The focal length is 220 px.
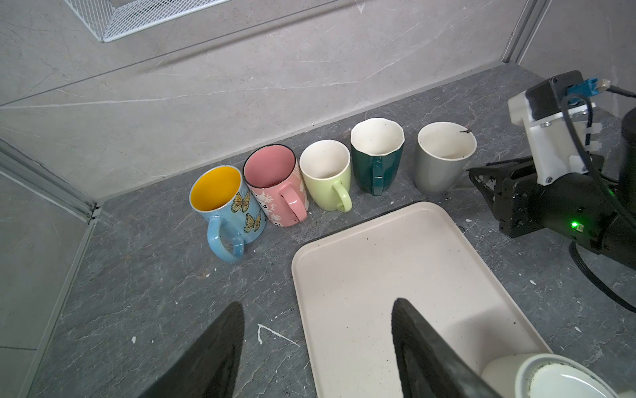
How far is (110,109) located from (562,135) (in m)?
0.715

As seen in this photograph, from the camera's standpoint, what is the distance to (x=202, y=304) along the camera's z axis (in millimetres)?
358

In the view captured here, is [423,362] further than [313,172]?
No

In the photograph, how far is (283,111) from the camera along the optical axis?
56.3 cm

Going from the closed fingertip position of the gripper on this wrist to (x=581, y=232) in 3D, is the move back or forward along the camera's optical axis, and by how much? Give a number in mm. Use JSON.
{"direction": "forward", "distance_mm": 99}

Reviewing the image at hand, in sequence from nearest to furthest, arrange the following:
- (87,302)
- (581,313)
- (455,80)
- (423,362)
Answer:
(423,362), (581,313), (87,302), (455,80)

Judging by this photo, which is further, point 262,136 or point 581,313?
point 262,136

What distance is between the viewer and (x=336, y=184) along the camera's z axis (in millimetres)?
336

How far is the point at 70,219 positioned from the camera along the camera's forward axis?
1.704 feet

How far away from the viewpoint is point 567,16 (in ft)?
1.621

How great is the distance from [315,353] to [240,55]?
51.5cm

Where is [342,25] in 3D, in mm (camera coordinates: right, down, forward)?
(51, -324, 470)

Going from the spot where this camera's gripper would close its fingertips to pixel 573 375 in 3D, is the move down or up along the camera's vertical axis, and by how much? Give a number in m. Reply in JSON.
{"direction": "down", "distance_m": 0.097}

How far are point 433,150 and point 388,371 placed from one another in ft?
1.022

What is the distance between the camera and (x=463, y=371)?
0.062m

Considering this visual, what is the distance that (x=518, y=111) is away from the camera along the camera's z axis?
22.6cm

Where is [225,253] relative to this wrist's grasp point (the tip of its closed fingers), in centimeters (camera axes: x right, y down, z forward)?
(-13.4, 3.6, 22.7)

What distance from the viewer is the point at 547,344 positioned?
264 mm

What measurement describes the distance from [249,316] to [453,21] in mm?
722

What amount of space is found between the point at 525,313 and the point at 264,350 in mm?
346

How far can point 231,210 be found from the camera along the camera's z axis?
0.328m

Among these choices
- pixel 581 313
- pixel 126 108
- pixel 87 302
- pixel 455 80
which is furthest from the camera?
pixel 455 80

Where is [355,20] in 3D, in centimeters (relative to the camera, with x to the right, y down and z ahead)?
(8.1, -33.5, 47.1)

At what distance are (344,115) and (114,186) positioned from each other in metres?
0.623

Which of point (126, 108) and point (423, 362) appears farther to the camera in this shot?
point (126, 108)

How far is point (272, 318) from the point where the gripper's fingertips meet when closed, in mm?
275

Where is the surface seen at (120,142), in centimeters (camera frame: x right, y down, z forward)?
(-45.3, -10.3, 51.2)
